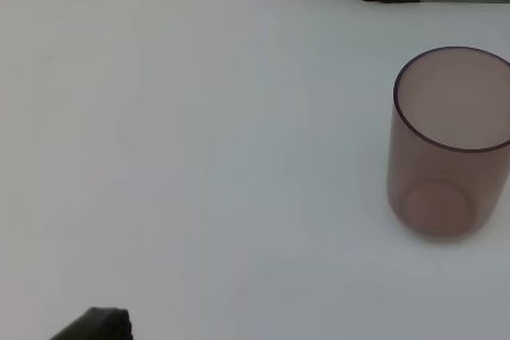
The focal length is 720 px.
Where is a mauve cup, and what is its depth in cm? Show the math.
Position in the image: (464, 104)
Edge pixels: (410, 226), (484, 52)
Span in the image = sqrt((484 - 410)**2 + (226 - 52)**2) = 189 px
Actual span ~ 10.4 cm
Depth = focal length * actual span / span in the image = 720 * 10.4 / 189 = 39.6 cm
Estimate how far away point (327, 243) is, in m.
0.405
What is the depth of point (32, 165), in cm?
43.4
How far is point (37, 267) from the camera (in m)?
0.392
